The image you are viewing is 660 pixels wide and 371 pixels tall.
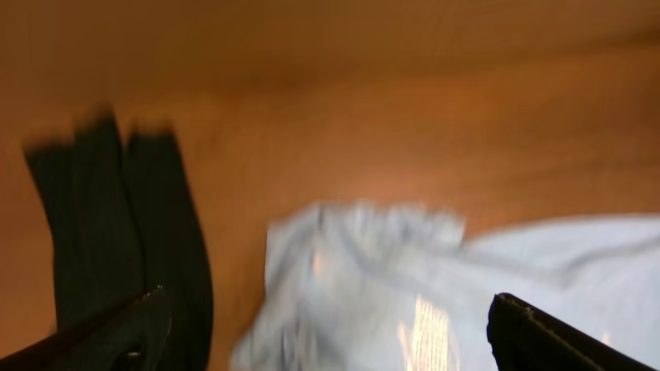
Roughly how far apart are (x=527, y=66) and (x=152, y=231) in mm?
506

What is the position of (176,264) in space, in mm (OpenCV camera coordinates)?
(-164, 83, 354)

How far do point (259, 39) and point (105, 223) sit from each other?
0.844ft

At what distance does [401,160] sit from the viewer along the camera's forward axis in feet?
1.320

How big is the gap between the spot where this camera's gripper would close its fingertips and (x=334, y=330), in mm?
278

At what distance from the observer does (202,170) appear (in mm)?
397

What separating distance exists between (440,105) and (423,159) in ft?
0.255

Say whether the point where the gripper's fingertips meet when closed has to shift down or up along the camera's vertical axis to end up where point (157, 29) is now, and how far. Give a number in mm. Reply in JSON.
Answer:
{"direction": "up", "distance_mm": 178}

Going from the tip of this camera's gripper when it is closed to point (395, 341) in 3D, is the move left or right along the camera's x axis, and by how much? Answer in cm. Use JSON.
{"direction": "right", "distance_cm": 6.7}

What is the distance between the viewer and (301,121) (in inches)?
16.38

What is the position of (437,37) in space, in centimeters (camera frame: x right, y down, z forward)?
(12.1, -17.0, 37.9)

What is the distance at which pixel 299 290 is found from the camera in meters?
0.359

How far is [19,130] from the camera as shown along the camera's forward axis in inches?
16.16

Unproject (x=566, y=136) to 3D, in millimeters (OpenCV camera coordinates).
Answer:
(292, -62, 412)

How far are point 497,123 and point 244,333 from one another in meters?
0.384

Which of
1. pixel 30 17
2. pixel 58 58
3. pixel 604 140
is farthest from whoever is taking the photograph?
pixel 604 140

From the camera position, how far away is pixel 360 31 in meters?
0.349

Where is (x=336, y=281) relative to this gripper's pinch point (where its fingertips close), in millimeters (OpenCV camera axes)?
(7, 69, 267)

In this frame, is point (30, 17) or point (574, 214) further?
point (574, 214)

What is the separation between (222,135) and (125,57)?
0.412 ft

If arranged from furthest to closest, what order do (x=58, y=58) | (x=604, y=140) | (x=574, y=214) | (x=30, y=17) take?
(x=604, y=140)
(x=574, y=214)
(x=58, y=58)
(x=30, y=17)

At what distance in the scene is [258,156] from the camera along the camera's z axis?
40.3 centimetres

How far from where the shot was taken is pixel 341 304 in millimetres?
355

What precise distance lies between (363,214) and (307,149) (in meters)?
0.103

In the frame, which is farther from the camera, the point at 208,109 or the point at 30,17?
the point at 208,109

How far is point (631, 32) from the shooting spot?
0.435 meters

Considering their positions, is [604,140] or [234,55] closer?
[234,55]
